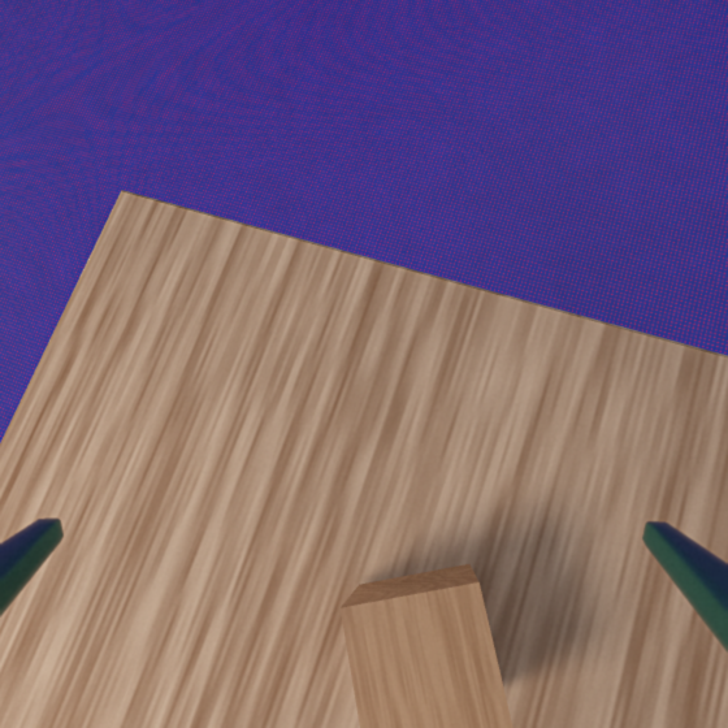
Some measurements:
**What forward distance along the approach axis separates the fingertips from the block (meters)?**
0.059 m.

**how far do the fingers have to go forward to get to the spot at (611, 458)
I need it in meters.**
0.126 m.

**Does the end effector need a leftward or rightward shift to align with the block?**
Right.

**In the wrist-mounted camera's frame, is an up or a down shift needed to point at the block?**
Down.

**how far r the fingers from the spot at (311, 475)
I need it in meters.**
0.156 m.

**My camera shows the spot at (701, 664); should I move up or down in this frame to point straight at it?**
Down.

**Determine the axial distance between the fingertips and the spot at (701, 664). I need it in meters.**
0.080 m.

**Where does the spot at (701, 664) sit laterally compared with the fingertips (meters)?**
Right by 0.135 m.

